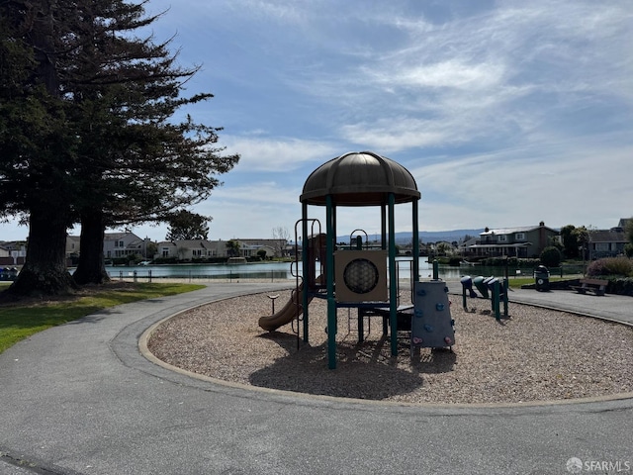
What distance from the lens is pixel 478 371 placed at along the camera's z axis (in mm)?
7918

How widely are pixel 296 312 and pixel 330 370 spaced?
3.31m

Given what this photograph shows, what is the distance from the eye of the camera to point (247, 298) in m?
20.3

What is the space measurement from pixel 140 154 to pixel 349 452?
1802 cm

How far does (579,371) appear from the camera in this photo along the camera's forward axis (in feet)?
25.6

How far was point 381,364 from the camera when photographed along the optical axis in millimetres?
8609

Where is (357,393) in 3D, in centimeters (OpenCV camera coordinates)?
(59, 222, 688)

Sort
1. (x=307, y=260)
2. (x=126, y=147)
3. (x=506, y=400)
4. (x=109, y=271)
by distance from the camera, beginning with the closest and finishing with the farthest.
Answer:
(x=506, y=400)
(x=307, y=260)
(x=126, y=147)
(x=109, y=271)

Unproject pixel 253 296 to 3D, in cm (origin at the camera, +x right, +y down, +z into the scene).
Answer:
(-275, 258, 2112)

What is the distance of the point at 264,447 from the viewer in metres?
4.47

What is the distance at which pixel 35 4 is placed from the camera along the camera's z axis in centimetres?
1859

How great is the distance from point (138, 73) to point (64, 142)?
276 inches

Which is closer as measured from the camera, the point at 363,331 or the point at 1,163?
the point at 363,331

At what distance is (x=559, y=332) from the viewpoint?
11.4 meters

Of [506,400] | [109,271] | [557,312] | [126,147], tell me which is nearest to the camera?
[506,400]

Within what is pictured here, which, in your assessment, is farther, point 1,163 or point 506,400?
point 1,163

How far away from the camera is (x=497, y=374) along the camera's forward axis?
7695 mm

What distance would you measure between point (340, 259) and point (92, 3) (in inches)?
682

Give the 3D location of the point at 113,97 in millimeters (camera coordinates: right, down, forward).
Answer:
(-7344, -5057, 17406)

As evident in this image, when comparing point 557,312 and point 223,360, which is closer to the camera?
point 223,360

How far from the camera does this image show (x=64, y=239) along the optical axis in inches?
812

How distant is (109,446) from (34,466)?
2.03ft

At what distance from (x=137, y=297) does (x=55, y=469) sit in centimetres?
1660
